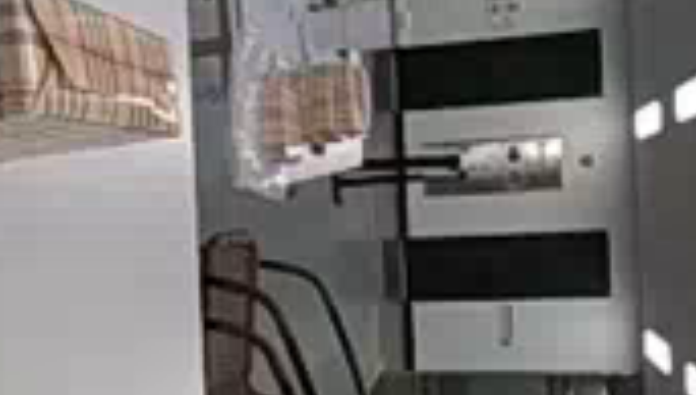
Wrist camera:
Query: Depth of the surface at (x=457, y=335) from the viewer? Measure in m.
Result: 11.124 m
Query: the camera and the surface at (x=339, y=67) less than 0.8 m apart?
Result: no
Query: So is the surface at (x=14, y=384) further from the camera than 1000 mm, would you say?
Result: no
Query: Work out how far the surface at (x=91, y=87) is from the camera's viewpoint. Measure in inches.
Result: 8.2 in
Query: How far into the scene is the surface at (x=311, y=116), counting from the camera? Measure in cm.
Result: 133.1 cm
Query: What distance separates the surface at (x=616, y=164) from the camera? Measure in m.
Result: 10.747 m
